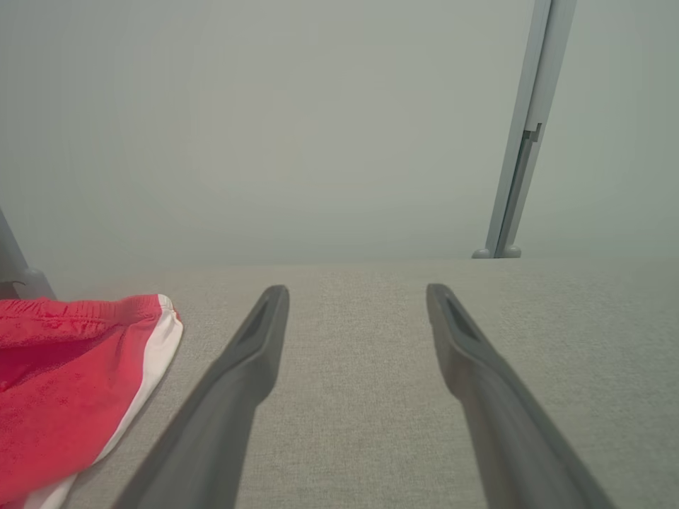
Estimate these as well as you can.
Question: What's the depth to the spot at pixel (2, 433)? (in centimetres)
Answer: 20.2 centimetres

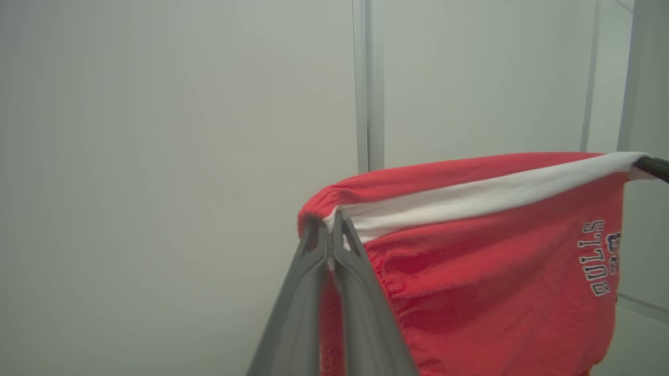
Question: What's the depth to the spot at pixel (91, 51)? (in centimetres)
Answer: 34.2 centimetres

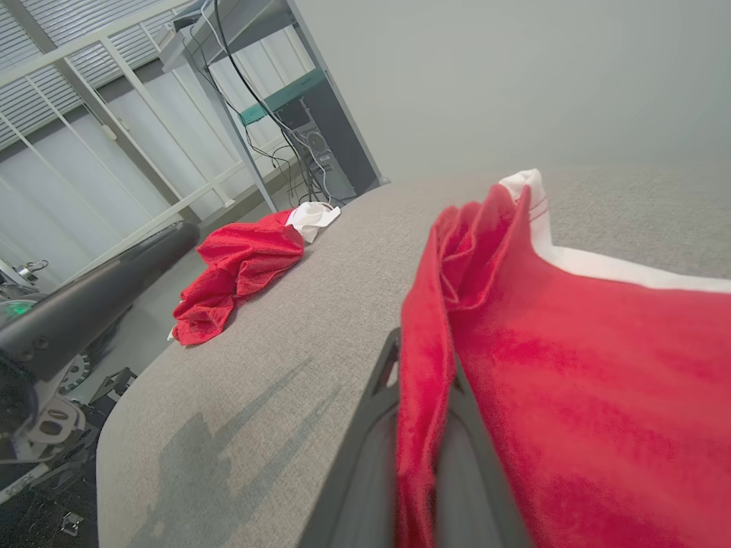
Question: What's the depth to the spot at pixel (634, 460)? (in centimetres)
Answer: 10.4 centimetres

